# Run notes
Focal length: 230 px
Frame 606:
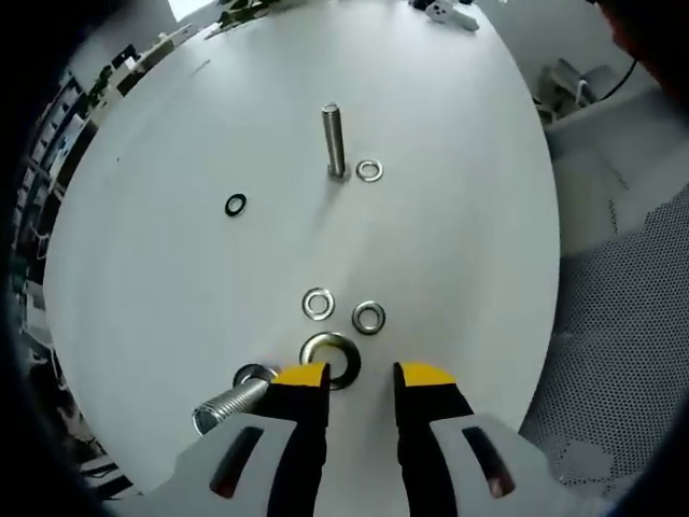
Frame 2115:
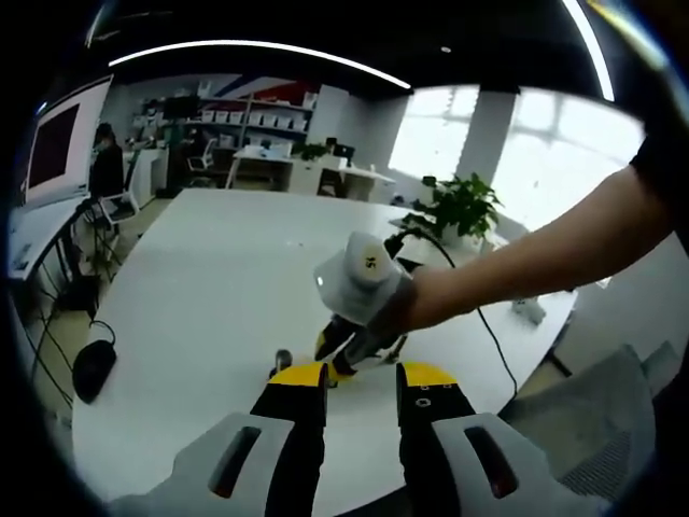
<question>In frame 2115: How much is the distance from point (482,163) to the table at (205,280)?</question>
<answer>roughly 300.4cm</answer>
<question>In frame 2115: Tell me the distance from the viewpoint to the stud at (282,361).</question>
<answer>roughly 22.6cm</answer>
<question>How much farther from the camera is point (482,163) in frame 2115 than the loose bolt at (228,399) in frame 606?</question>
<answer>228.2cm</answer>
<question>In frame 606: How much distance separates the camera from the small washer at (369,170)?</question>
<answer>roughly 15.3cm</answer>
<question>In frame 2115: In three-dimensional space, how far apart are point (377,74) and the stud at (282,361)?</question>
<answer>roughly 452.8cm</answer>
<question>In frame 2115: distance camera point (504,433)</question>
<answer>roughly 4.5cm</answer>
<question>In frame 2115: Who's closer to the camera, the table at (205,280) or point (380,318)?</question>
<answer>point (380,318)</answer>
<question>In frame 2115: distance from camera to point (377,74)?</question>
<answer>roughly 305.5cm</answer>
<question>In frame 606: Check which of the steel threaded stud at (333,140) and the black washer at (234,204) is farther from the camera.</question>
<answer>the black washer</answer>
